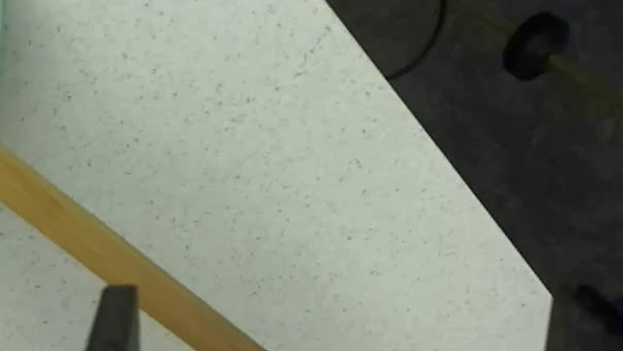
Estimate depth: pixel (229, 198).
39.3 centimetres.
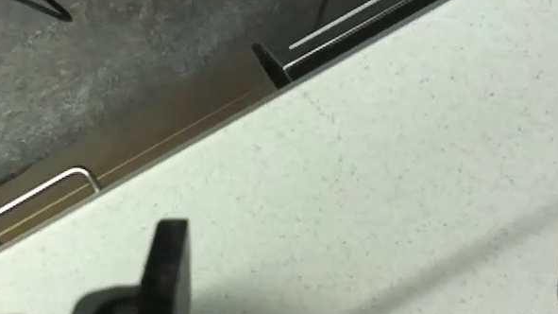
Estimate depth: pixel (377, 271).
49.4 centimetres.
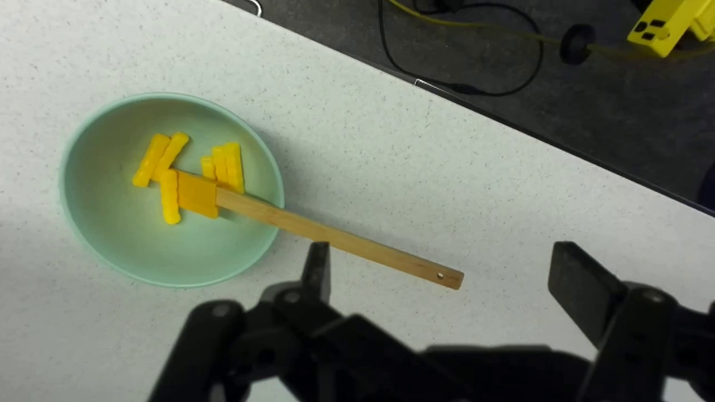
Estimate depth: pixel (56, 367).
44.2 centimetres.
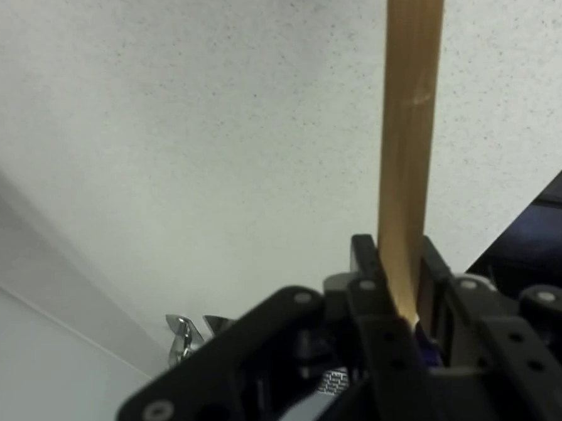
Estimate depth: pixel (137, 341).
113.9 centimetres.
